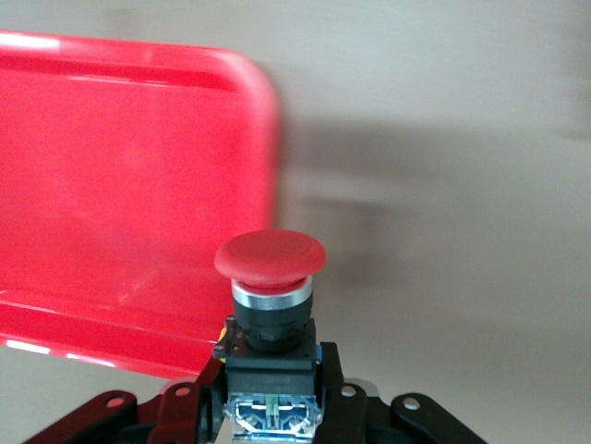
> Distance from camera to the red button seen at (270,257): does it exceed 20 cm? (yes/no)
No.
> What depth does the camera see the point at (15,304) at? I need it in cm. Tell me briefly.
35 cm or so.
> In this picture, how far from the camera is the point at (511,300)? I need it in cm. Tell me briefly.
About 26 cm.
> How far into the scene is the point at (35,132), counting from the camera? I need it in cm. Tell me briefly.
Roughly 28 cm.
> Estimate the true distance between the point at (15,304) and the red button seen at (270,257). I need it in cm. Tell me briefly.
Best guess: 36 cm.
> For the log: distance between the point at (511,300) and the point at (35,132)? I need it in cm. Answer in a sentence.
It comes to 39 cm.
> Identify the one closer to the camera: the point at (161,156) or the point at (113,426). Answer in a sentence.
It's the point at (113,426).
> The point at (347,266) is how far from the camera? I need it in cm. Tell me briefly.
Looks like 28 cm.
